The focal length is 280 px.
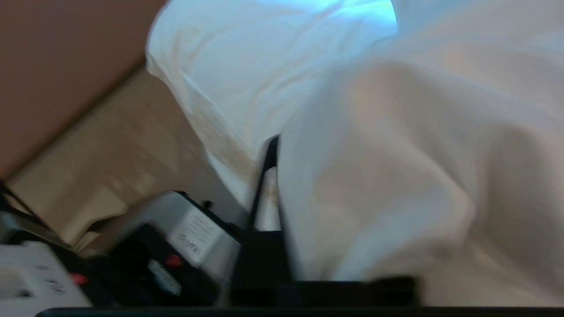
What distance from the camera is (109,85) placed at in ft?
3.95

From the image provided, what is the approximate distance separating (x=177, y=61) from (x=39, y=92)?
96.2cm

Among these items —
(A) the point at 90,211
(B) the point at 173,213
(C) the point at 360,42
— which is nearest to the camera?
(C) the point at 360,42

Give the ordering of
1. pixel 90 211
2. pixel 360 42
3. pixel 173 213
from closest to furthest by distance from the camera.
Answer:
1. pixel 360 42
2. pixel 173 213
3. pixel 90 211

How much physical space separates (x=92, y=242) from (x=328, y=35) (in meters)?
0.79

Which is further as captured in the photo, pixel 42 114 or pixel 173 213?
pixel 42 114

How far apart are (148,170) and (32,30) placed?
581 mm

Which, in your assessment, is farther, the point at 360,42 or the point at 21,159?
the point at 21,159

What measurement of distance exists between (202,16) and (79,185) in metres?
0.99

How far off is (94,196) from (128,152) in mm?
201

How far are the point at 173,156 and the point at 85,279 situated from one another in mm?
643

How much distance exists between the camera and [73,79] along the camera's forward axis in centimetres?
109.4

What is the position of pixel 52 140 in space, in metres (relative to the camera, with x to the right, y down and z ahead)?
(-0.964, -0.080, 1.172)

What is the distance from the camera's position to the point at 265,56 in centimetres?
36.5

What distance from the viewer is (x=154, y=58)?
460mm

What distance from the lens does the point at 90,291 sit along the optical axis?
0.44m

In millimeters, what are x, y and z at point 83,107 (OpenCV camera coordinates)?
(-841, -218, 1179)

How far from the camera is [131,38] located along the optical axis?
115.4 centimetres

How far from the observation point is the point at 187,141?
41.76 inches

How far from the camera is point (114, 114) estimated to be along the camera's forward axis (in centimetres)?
120.2

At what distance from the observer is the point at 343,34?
347 mm

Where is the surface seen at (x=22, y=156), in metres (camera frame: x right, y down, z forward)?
(-1.048, -0.013, 1.127)
